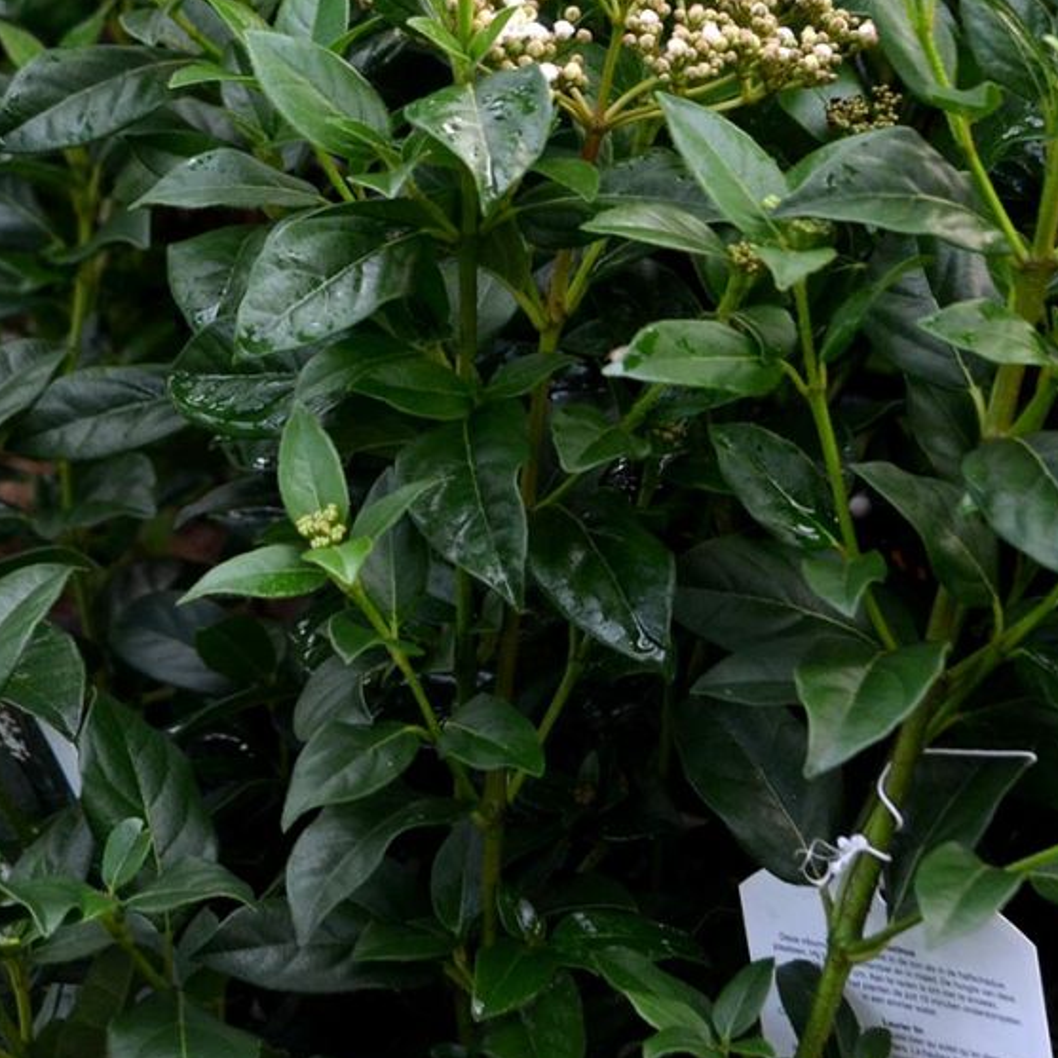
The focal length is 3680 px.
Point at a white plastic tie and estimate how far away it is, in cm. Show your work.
Pixel: (846, 851)
Edge pixels: (810, 884), (897, 808)
Span in the image = sqrt((897 - 810)^2 + (884 - 808)^2) = 116 px
Physical span ≈ 2.3 cm
Depth = focal length * physical span / span in the image = 3680 * 2.3 / 116 = 73.0 cm
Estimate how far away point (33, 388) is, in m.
0.821
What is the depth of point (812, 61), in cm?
69.5
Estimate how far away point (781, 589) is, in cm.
72.7
